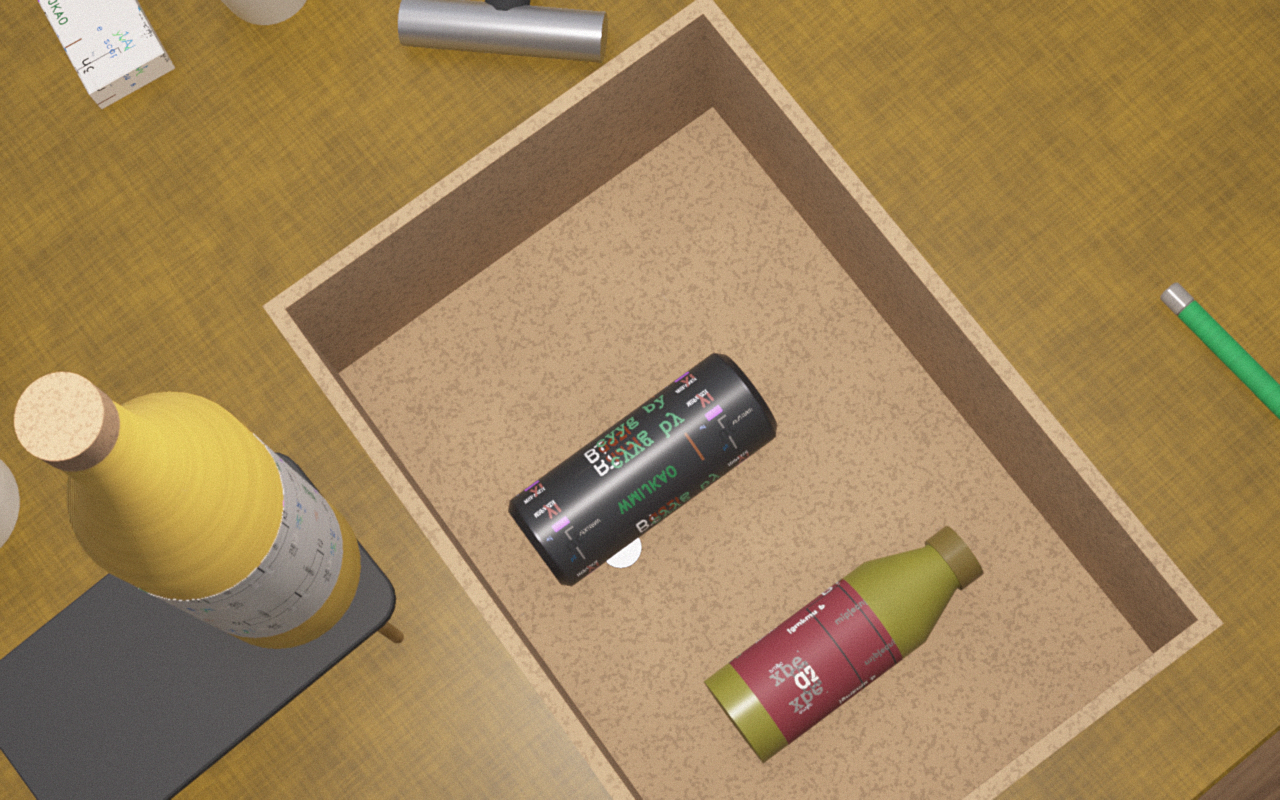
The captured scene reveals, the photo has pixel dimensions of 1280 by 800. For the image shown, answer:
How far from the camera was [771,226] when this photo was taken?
107.8cm

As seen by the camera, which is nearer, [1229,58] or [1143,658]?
[1143,658]

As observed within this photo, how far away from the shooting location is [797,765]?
1008 mm

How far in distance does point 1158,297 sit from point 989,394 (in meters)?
0.145

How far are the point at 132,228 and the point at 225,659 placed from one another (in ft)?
0.901

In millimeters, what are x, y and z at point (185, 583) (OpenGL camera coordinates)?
(-173, -70, -778)

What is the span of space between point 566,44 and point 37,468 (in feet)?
1.175

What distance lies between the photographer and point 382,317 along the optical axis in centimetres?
104.9

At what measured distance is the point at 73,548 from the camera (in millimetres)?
1065

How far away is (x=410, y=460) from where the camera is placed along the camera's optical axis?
106.1cm

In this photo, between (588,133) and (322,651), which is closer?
(322,651)

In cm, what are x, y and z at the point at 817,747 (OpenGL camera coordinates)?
(8.8, -17.1, -100.9)

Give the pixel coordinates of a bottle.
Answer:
(194, 509)

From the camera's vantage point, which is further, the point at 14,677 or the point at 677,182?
the point at 677,182

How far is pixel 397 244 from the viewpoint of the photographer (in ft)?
3.224

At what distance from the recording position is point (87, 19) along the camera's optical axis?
111.5cm

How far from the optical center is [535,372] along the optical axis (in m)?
1.067

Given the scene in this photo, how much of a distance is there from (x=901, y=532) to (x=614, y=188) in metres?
0.238
